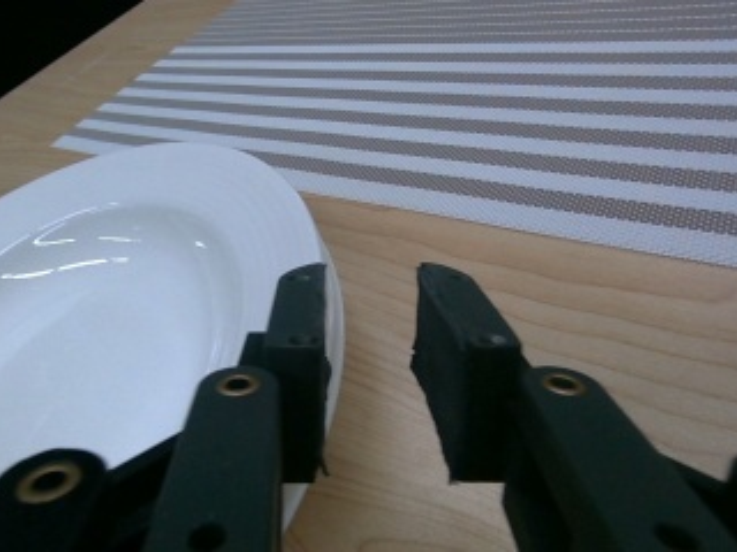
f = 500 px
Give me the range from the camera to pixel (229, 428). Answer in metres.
roughly 0.059 m

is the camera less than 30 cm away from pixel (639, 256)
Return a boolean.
true

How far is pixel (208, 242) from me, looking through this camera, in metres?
roughly 0.192 m

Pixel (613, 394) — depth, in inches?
roughly 6.2 in

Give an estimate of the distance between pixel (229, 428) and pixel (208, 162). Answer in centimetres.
roughly 16.5 cm

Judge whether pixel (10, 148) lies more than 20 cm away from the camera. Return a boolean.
true

